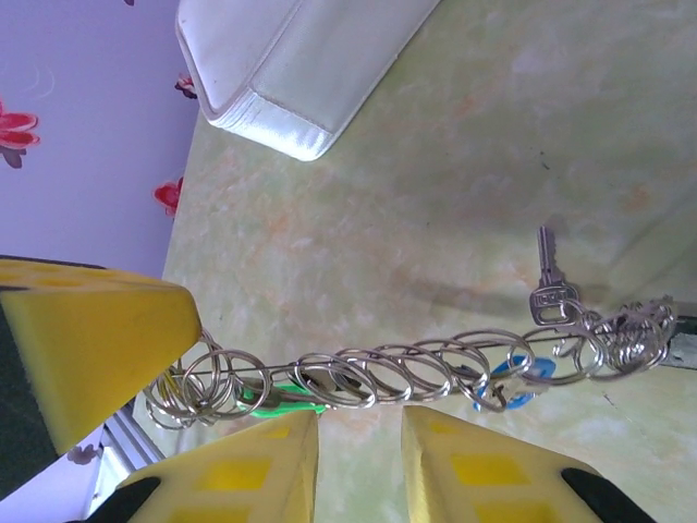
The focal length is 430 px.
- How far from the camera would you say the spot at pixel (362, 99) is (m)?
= 0.339
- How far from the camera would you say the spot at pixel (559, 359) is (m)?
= 0.209
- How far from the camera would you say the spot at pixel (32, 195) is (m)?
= 0.549
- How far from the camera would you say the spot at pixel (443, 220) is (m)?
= 0.273
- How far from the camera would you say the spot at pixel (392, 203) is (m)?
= 0.306
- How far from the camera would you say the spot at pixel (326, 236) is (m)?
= 0.351
